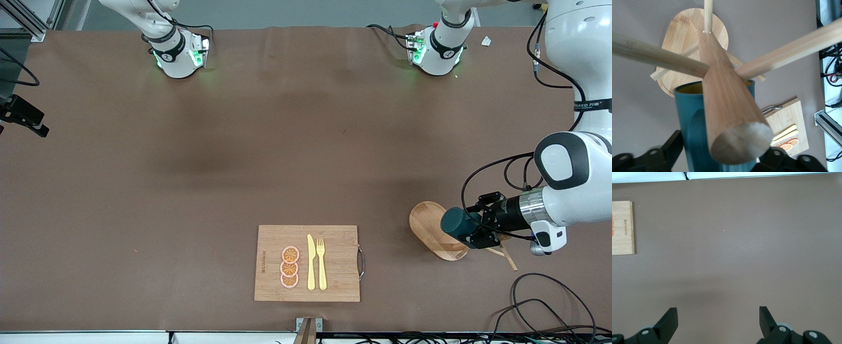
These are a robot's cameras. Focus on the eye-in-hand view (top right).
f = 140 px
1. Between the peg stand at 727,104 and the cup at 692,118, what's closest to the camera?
peg stand
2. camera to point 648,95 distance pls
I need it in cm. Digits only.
34.7
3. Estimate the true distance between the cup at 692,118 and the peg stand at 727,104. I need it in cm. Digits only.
5.9
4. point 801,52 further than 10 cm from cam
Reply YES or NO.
NO
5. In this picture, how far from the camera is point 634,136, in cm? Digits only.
40.3
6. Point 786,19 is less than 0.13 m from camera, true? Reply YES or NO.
NO
